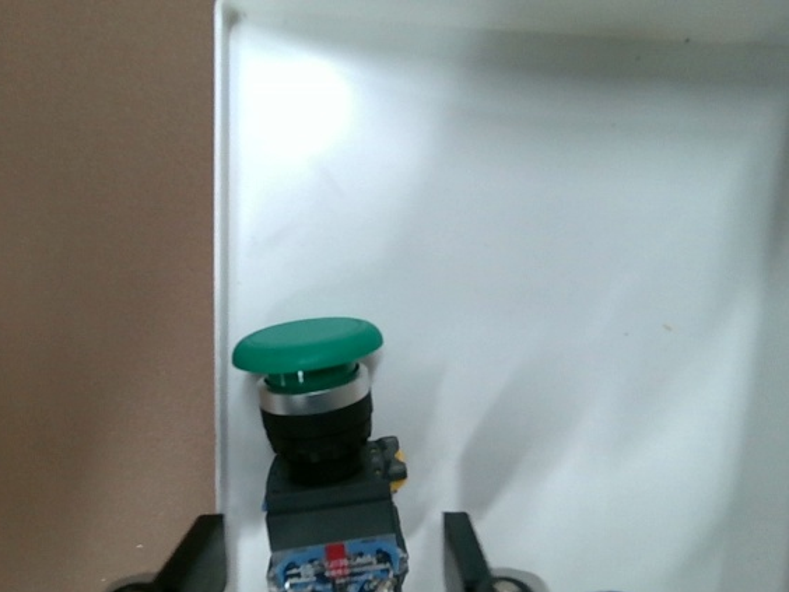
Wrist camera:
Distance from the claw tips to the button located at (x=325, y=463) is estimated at 2cm.
